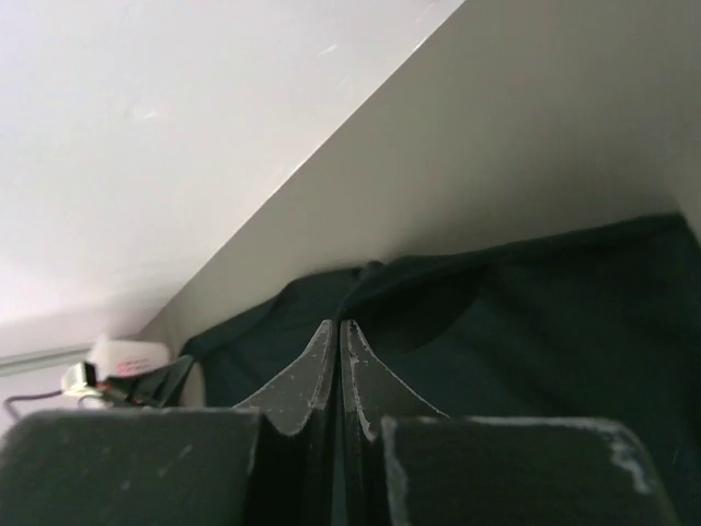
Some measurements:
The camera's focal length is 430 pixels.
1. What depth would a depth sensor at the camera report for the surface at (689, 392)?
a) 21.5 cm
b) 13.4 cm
a) 21.5 cm
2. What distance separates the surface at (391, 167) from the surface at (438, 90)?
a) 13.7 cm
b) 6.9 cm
b) 6.9 cm
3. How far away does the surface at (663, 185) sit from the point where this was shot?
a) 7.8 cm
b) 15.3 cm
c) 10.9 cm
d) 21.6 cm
d) 21.6 cm
